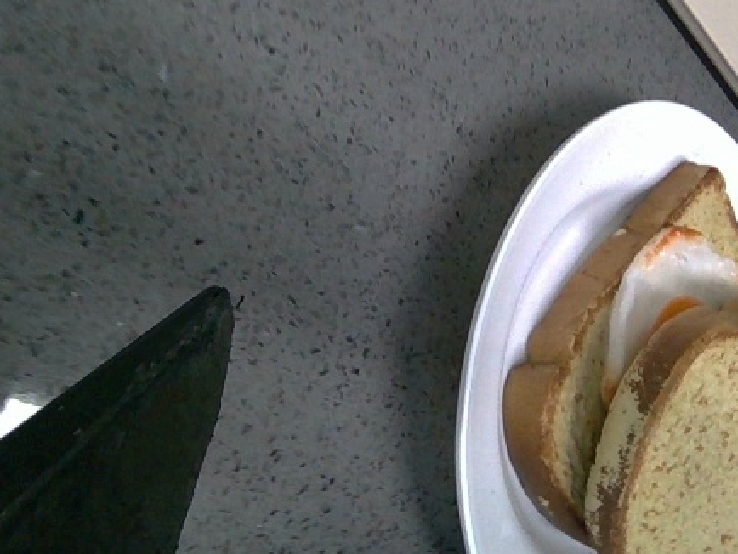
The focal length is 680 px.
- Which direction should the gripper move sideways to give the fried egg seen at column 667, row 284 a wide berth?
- Left.
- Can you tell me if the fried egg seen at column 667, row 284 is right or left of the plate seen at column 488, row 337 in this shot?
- Right.
